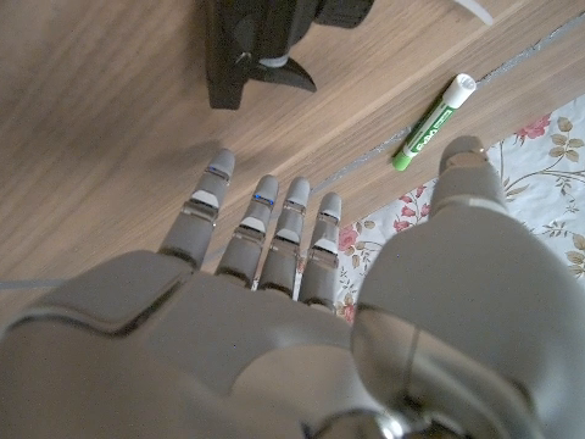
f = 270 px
> Given the point at (x=262, y=172) and the point at (x=385, y=60), return the one farther from the camera.
point at (x=262, y=172)
> How far back from the lens is the point at (x=369, y=245)? Answer in centimeters. No need to be exact.
55
> Has the point at (x=61, y=116) got more than 20 cm of space between it and the camera? Return a boolean.
False
> Distance of the point at (x=584, y=232) from the lens? Answer in centimeters. No need to be exact.
42
> The point at (x=575, y=100) or the point at (x=4, y=40), which one's closer?
point at (x=4, y=40)
> What's the as-the-crow-flies distance from the point at (x=61, y=116) to the point at (x=584, y=232)? Answer in centimeters. No need to be exact.
64
